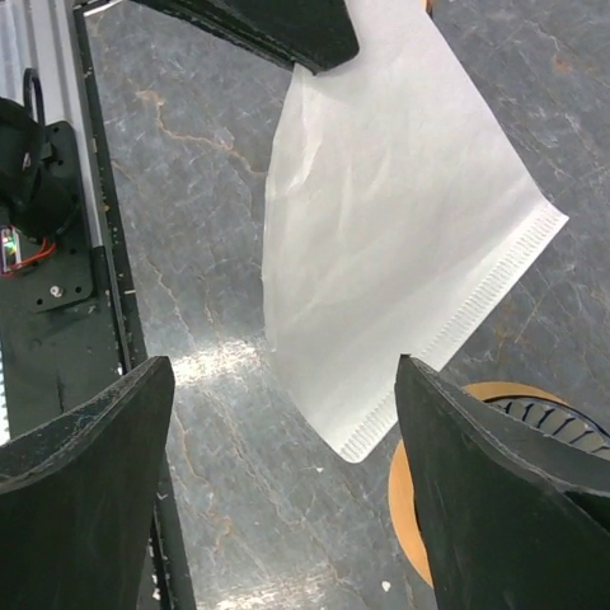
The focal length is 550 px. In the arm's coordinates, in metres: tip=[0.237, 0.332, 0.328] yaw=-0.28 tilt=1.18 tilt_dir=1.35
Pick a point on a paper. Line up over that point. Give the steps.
Paper: at (413, 221)
Spot straight below the gripper: (289, 378)
Error right in the picture ≈ 0.039 m
Error up in the picture ≈ 0.045 m
Picture right, in the arm's axes = (cos(yaw), sin(yaw)) = (cos(-0.28), sin(-0.28)) = (0.961, -0.276)
Picture up, in the arm's axes = (-sin(yaw), cos(yaw)) = (0.276, 0.961)
Move = error right × picture right + error up × picture up = 0.039 × (0.961, -0.276) + 0.045 × (0.276, 0.961) = (0.050, 0.032) m
New position = tip + move = (0.237, 0.332) + (0.050, 0.032) = (0.287, 0.364) m
Distance to move = √(0.050² + 0.032²) = 0.059 m
Lined up before the move (within 0.02 m)? 0.059 ≥ 0.02, so no
